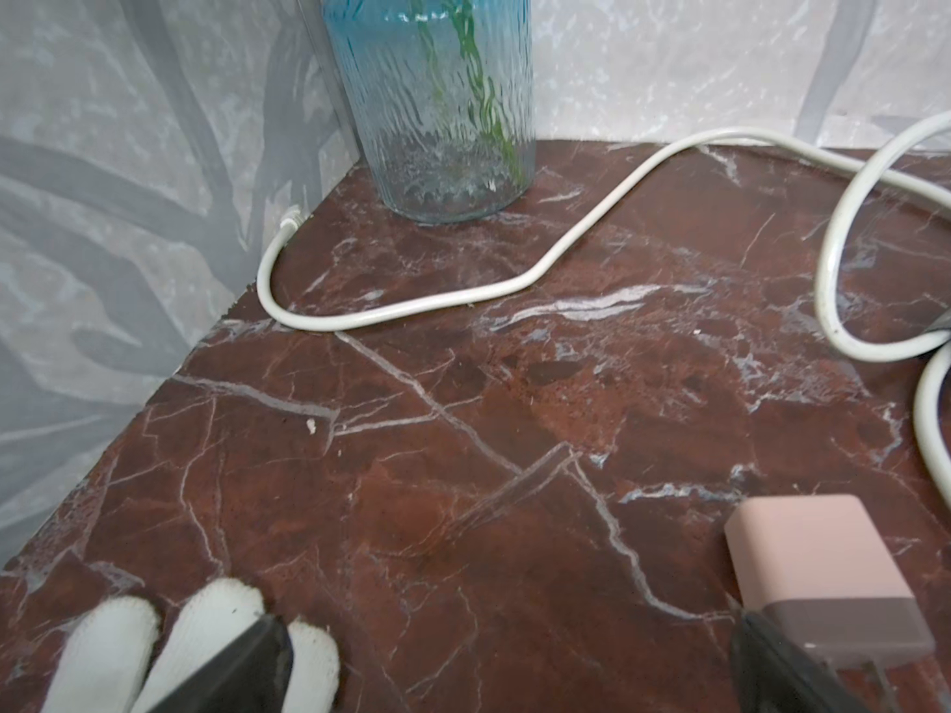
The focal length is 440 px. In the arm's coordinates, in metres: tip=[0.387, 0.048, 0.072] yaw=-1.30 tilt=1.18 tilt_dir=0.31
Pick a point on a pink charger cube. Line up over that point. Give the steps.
Pink charger cube: at (821, 578)
Spot straight below the gripper: (523, 687)
Error right in the image ~ 0.091 m
Error up in the image ~ 0.021 m
Image right, in the arm's axes = (cos(yaw), sin(yaw)) = (cos(-1.30), sin(-1.30)) = (0.267, -0.964)
Image up, in the arm's axes = (-sin(yaw), cos(yaw)) = (0.964, 0.267)
Move = error right * image right + error up * image up = 0.091 * (0.267, -0.964) + 0.021 * (0.964, 0.267) = (0.045, -0.082) m
New position = tip + move = (0.387, 0.048) + (0.045, -0.082) = (0.432, -0.034) m
Length of the move = sqrt(0.045**2 + (-0.082)**2) = 0.094 m
Already lined up (within 0.02 m)? 0.094 >= 0.02, so no
